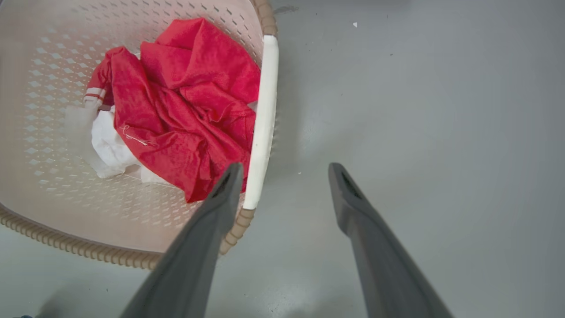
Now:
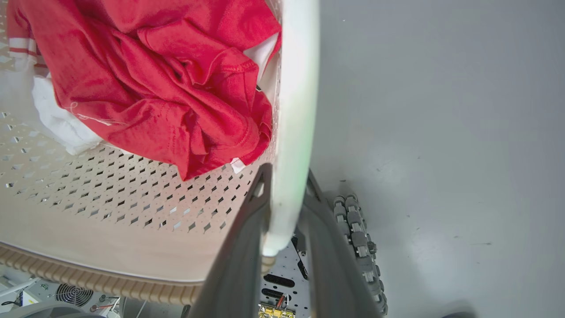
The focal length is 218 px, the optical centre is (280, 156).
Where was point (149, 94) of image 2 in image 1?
moved
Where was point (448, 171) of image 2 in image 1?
out of view
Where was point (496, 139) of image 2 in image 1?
out of view
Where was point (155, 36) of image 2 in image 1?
moved
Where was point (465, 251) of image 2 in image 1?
out of view
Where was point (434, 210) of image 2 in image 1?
out of view
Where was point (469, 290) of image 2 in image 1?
out of view
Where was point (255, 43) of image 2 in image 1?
moved
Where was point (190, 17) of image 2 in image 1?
moved
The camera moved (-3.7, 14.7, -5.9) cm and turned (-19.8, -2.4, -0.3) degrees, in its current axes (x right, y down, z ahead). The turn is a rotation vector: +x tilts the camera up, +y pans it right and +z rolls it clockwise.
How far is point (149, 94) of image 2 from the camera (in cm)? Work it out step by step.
In image 1: it moved, so can't triangulate
Depth ≈ 18.4 cm
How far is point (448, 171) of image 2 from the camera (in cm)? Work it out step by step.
In image 1: out of view, so can't triangulate
Depth ≈ 27.2 cm
